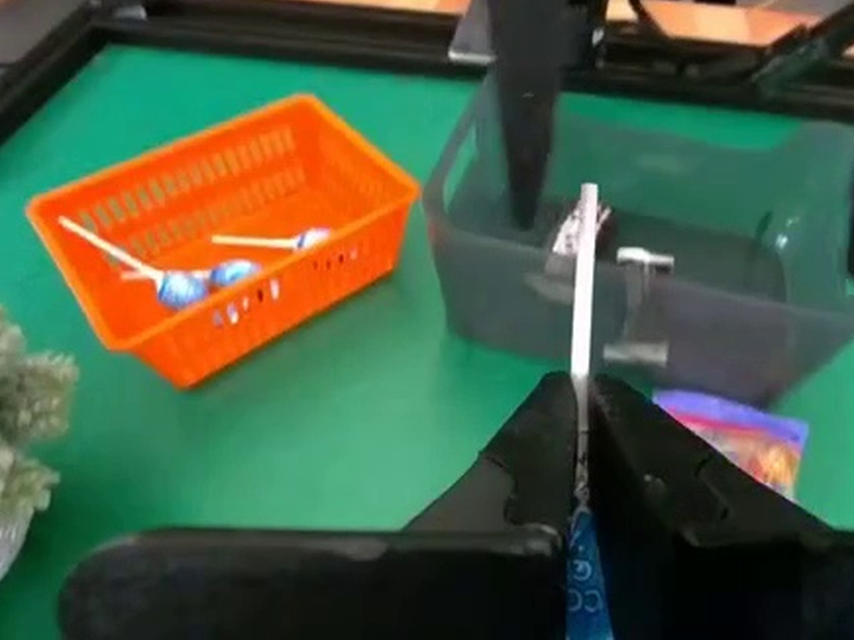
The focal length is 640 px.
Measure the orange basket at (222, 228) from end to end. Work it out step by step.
Physical size ~ 15.3 cm
Opposite edges: (82, 310), (370, 145)
Apparent size = sqrt((370 - 82)**2 + (310 - 145)**2) = 332 px
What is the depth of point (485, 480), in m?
0.067
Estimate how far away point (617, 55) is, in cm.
48.9
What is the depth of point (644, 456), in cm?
7.2
